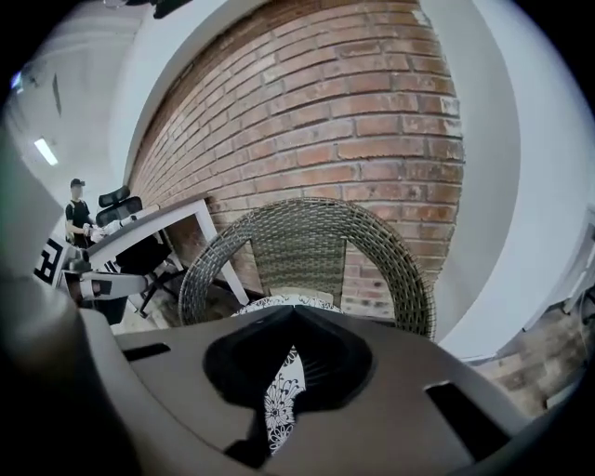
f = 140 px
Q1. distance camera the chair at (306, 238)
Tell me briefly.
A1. That's 377 mm.

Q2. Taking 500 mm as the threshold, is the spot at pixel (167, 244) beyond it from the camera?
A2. yes

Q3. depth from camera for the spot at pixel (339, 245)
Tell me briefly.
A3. 337 mm from the camera.

